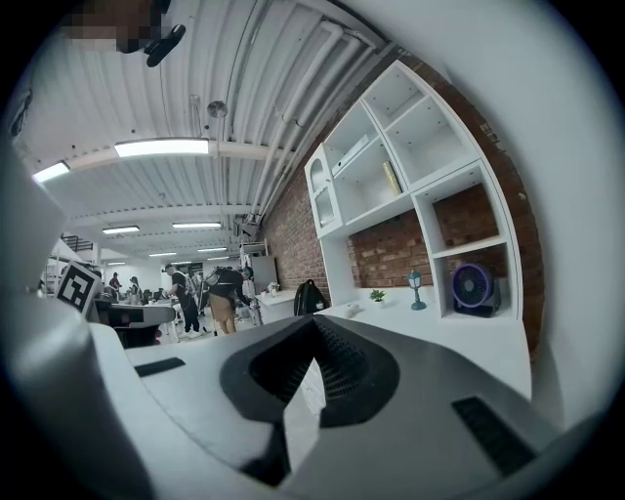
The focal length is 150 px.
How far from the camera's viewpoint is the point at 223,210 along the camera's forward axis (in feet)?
11.49

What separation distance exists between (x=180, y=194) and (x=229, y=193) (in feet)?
3.80

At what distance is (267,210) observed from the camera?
364.8 centimetres

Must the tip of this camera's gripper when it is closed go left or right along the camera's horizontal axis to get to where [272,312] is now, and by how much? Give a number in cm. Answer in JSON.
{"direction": "left", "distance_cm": 48.7}

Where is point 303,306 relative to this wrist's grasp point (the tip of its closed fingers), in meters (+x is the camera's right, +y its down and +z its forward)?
(-0.093, 0.576, 1.363)

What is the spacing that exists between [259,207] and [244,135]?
1.88 metres

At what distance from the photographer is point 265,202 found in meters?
3.01

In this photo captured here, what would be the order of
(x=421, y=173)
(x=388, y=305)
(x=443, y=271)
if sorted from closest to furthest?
(x=443, y=271), (x=421, y=173), (x=388, y=305)

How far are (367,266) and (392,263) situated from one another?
224 millimetres

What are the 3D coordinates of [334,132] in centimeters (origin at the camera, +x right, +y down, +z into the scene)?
(14.7, -77.2, 86.3)

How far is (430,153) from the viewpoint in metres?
0.58

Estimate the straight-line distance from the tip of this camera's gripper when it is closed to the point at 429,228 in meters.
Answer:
0.62

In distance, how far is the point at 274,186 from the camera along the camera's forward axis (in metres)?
2.54

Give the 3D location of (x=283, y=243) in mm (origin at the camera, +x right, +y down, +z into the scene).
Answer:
(-572, -36, 2872)

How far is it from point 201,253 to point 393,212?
5278mm

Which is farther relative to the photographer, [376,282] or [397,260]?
[376,282]

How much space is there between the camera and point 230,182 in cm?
272.0

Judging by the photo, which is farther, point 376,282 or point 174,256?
point 174,256

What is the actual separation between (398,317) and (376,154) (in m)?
0.85

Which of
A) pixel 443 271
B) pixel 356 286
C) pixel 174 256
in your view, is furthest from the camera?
pixel 174 256

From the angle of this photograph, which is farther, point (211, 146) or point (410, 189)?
point (211, 146)

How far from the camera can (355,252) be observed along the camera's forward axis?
124.4 cm

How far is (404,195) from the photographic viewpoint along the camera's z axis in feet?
1.76

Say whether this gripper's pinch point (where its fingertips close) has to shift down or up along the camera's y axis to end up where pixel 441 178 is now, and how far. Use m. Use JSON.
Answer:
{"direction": "up", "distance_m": 0.289}

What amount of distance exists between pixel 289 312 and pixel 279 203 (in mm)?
2108

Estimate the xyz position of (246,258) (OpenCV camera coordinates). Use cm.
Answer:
(-151.5, 29.4, 321.8)

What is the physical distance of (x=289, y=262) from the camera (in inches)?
105.84
